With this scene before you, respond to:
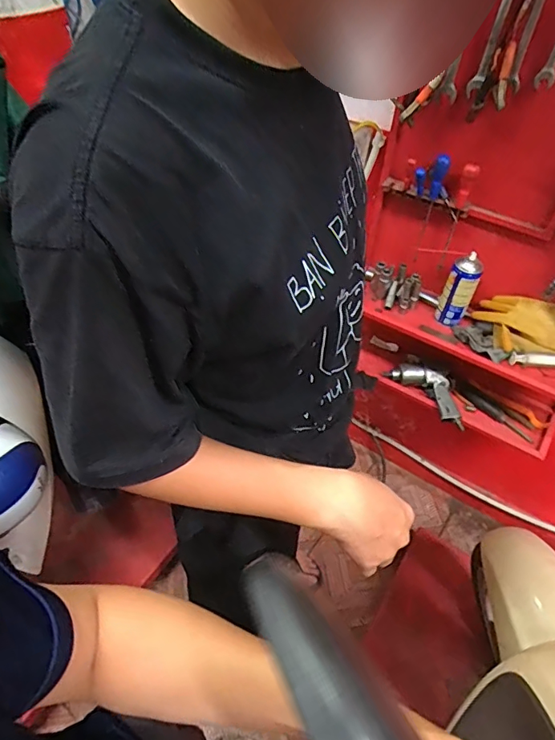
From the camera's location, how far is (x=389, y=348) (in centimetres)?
134.8

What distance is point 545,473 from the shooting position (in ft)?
4.596

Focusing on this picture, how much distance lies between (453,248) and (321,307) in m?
0.789

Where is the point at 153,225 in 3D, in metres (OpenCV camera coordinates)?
(-0.100, -0.117, 0.388)

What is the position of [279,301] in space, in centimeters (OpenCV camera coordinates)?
(0.2, -5.5, 38.6)

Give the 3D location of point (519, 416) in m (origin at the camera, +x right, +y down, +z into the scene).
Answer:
(0.607, 0.116, 1.204)

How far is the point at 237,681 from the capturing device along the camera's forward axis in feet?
1.075

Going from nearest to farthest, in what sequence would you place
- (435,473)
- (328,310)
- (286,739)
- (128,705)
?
(128,705), (328,310), (286,739), (435,473)

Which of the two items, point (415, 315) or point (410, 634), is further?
point (410, 634)

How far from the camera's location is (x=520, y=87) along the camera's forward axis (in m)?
0.842

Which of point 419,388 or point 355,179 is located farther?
point 419,388

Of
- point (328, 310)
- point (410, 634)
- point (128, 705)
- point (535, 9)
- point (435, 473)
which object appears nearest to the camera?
point (128, 705)

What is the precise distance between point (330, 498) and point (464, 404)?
2.877 feet

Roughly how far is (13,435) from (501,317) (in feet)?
3.465

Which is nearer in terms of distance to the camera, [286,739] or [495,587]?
[495,587]

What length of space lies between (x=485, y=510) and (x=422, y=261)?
0.873 m

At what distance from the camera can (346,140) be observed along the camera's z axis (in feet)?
1.526

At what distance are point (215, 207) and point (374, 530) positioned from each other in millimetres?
332

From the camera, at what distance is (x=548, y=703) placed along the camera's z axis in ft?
1.619

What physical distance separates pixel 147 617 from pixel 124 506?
0.881 meters

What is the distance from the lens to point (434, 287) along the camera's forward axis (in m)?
1.154

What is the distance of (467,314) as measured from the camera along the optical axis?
3.704 ft

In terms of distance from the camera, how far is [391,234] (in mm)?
1152
